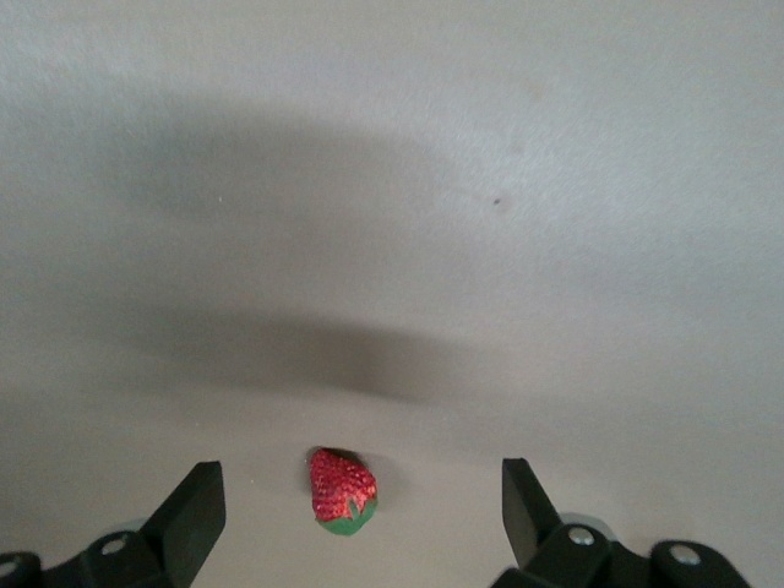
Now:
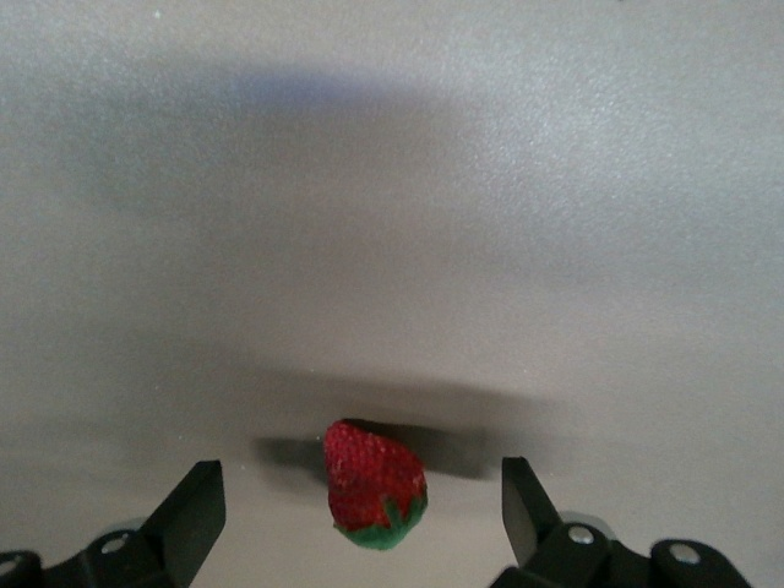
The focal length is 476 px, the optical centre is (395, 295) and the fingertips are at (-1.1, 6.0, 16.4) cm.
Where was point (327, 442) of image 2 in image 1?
[312, 464]
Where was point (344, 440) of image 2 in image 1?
[324, 463]
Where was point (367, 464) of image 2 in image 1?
[339, 478]
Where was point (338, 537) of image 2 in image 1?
[317, 527]
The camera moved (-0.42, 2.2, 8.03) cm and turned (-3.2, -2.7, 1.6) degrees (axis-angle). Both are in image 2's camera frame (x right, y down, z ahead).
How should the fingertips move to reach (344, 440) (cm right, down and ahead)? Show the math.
Same point in image 1: (324, 463)
Lens distortion: small
Corrected for the turn = (324, 463) rotated by (3.2, 2.7, -1.6) degrees = (352, 434)
Parallax in x = 352 - 344 = 8 px, too small to triangulate
Estimated depth ~ 14.4 cm
Right of the camera = (x - centre x) * depth / focal length = (344 - 395) * 14.4 / 476 = -1.5 cm
Down from the camera = (y - centre y) * depth / focal length = (440 - 295) * 14.4 / 476 = 4.4 cm
Offset = (right, down, depth) - fingertips = (-1.5, 4.4, 14.4) - (-1.1, 6.0, 16.4) = (-0.4, -1.6, -2.0) cm
Between the fingers? no
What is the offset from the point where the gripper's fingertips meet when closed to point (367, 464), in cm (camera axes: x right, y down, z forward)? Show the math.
Same point in image 1: (339, 478)
Lens distortion: small
Corrected for the turn = (339, 478) rotated by (3.2, 2.7, -1.6) degrees = (367, 449)
Parallax in y = 449 - 464 = -15 px
Pixels from centre = 449 - 295 = 154 px
Depth = (focal length * move down - pixels from centre * move ahead) / parallax = (476 * 2.2 - 154 * 8.03) / (-15) = (1047.2 - 1236.62) / (-15) = -189.42 / (-15) = 12.6 cm
Right of the camera = (x - centre x) * depth / focal length = (367 - 395) * 12.6 / 476 = -0.7 cm
Down from the camera = (y - centre y) * depth / focal length = (464 - 295) * 12.6 / 476 = 4.5 cm
Offset = (right, down, depth) - fingertips = (-0.7, 4.5, 12.6) - (-1.1, 6.0, 16.4) = (0.4, -1.5, -3.8) cm
Between the fingers? no
